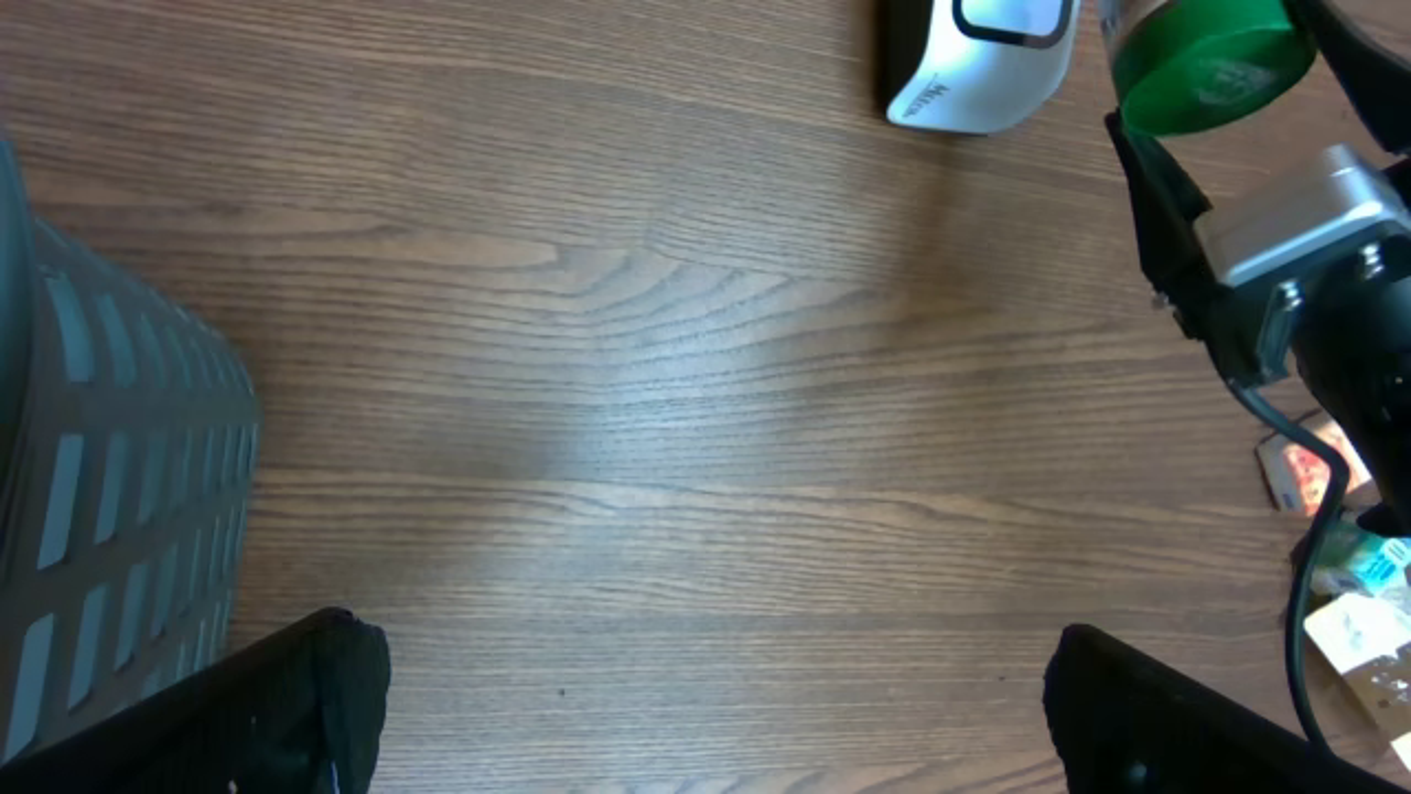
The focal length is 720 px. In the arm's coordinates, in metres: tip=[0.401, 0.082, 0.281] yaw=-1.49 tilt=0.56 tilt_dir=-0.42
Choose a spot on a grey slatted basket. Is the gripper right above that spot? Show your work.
Grey slatted basket: pixel (128, 406)
Spot straight below the gripper: (545, 476)
Offset right in the picture ≈ -0.113 m
Offset up in the picture ≈ 0.032 m
Picture right, in the arm's axes = (cos(yaw), sin(yaw)) = (cos(-1.49), sin(-1.49)) = (0.081, -0.997)
Picture up, in the arm's axes = (-sin(yaw), cos(yaw)) = (0.997, 0.081)
Move = offset right · picture right + offset up · picture up = -0.113 · (0.081, -0.997) + 0.032 · (0.997, 0.081) = (0.023, 0.115) m
Goal = tip + move = (0.401, 0.082) + (0.023, 0.115) = (0.424, 0.197) m
Distance to move = √(0.023² + 0.115²) = 0.117 m
Lined up (within 0.02 m)? 0.117 ≥ 0.02, so no
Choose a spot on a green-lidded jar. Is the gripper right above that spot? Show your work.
Green-lidded jar: pixel (1207, 56)
Spot straight below the gripper: (545, 476)
Offset right in the picture ≈ 0.232 m
Offset up in the picture ≈ 0.171 m
Picture right, in the arm's axes = (cos(yaw), sin(yaw)) = (cos(-1.49), sin(-1.49)) = (0.081, -0.997)
Picture up, in the arm's axes = (-sin(yaw), cos(yaw)) = (0.997, 0.081)
Move = offset right · picture right + offset up · picture up = 0.232 · (0.081, -0.997) + 0.171 · (0.997, 0.081) = (0.189, -0.217) m
Goal = tip + move = (0.401, 0.082) + (0.189, -0.217) = (0.590, -0.135) m
Distance to move = √(0.189² + (-0.217)²) = 0.288 m
Lined up (within 0.02 m)? 0.288 ≥ 0.02, so no
